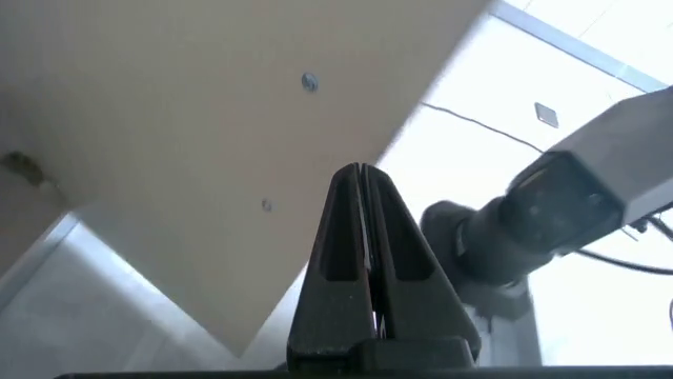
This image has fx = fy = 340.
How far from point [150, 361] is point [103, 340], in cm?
8.8 cm
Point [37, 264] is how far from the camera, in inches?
23.0 in
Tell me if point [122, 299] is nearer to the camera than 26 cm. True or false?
false
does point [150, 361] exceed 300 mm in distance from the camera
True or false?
true
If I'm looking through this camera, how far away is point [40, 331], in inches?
21.8 in
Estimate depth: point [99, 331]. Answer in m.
0.590 m
